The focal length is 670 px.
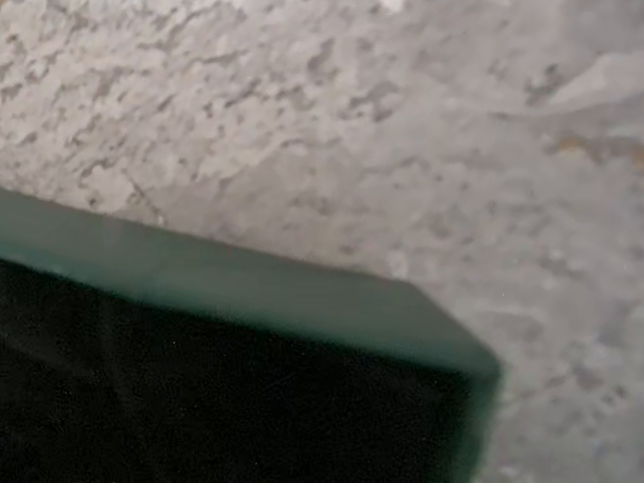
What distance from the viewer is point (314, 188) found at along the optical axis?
10.1 centimetres

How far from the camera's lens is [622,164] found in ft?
0.340

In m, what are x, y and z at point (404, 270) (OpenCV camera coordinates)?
(0.010, 0.003, 0.104)

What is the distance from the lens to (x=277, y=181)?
101 millimetres

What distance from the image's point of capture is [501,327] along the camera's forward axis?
0.105 metres

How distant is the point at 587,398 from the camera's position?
107 mm

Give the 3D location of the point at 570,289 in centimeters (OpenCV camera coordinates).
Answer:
(2.8, 0.5, 10.5)

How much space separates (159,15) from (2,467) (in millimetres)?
72

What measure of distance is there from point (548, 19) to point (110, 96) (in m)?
0.056

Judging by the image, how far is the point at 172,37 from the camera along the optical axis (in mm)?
97

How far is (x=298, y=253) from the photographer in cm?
10.2

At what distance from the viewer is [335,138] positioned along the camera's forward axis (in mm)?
101

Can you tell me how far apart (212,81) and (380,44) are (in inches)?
0.88

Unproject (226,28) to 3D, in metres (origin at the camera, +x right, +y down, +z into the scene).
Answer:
(-0.013, -0.029, 0.098)

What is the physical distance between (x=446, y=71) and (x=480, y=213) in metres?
0.018

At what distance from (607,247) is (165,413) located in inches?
2.35

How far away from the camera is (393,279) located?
10.4 cm
